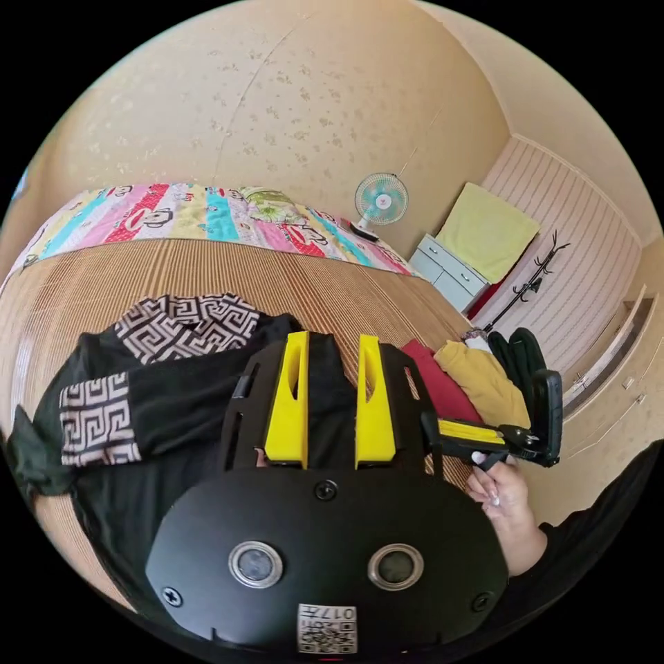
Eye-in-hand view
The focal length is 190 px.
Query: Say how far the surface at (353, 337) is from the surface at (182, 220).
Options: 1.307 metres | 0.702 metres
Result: 0.702 metres
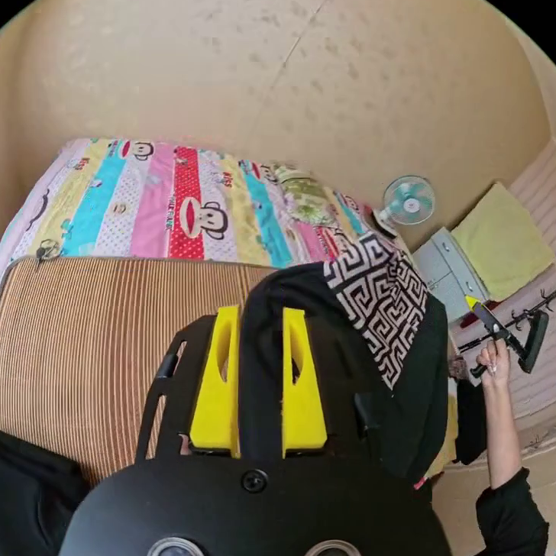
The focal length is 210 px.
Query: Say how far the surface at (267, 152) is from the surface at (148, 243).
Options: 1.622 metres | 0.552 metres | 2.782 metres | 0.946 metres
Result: 0.946 metres
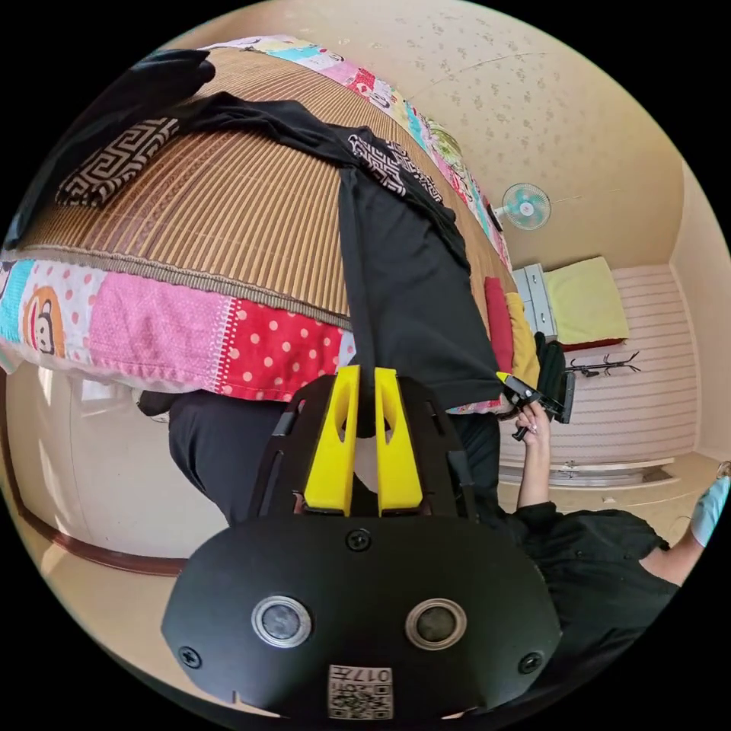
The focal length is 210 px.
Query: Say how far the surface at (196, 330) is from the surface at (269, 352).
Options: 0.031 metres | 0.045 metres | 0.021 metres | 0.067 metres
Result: 0.067 metres
